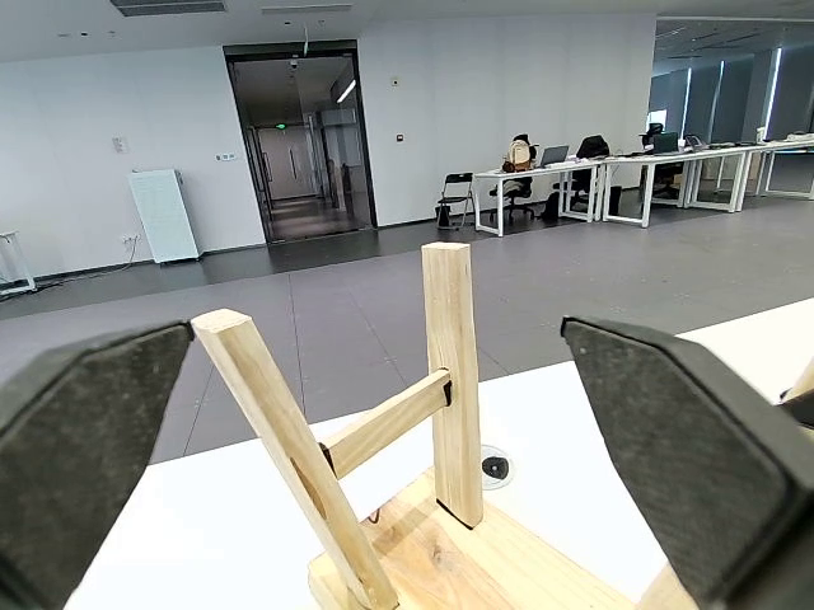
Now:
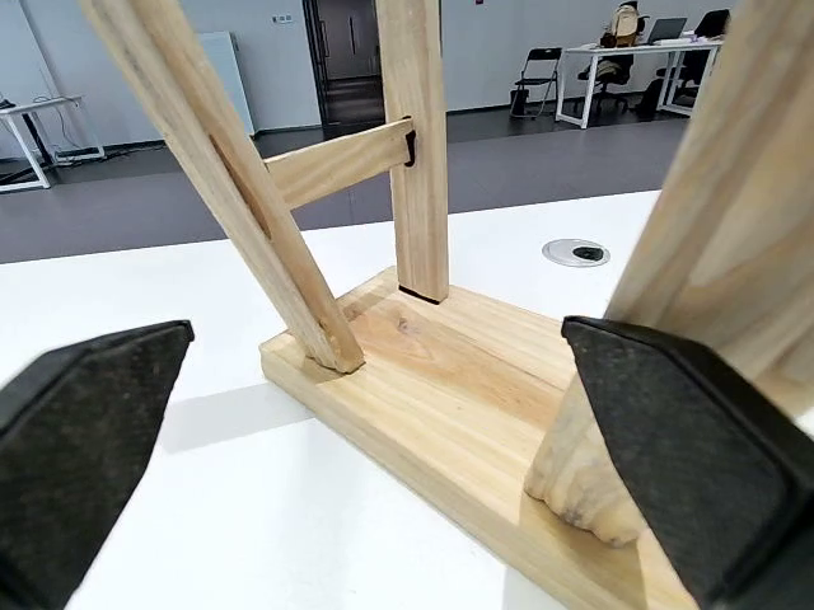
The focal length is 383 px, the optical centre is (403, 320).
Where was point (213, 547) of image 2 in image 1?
out of view
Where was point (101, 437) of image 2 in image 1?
on the gripper
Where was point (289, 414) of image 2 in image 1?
out of view
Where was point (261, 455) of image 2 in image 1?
out of view
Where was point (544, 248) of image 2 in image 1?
hidden
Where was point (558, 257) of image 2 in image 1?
hidden
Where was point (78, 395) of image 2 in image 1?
on the gripper
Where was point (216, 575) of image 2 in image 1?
out of view
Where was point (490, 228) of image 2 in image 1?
hidden
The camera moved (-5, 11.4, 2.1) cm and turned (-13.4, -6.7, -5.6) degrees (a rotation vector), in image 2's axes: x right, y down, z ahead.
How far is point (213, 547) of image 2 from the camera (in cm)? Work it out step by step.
In image 1: out of view, so can't triangulate
Depth ≈ 17.6 cm
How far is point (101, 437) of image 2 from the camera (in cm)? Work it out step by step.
In image 1: it moves with the camera, so can't triangulate
Depth ≈ 7.1 cm
